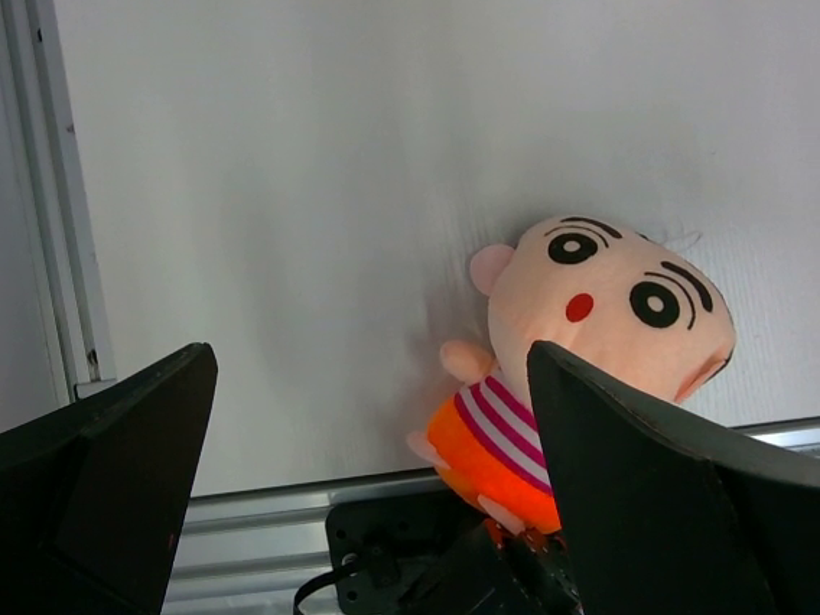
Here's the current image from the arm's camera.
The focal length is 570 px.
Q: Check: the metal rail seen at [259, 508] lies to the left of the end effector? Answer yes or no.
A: yes
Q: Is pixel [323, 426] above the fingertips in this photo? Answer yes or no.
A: No.
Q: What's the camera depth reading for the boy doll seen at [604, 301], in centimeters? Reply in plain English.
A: 25.8 cm, roughly.
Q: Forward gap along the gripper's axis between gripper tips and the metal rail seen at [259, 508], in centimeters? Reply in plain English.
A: 4.5 cm more.
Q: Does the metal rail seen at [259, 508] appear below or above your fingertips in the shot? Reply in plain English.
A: The metal rail seen at [259, 508] appears below the fingertips in the shot.
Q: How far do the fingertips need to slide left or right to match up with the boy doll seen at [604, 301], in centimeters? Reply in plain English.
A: Approximately 10.8 cm to the right.
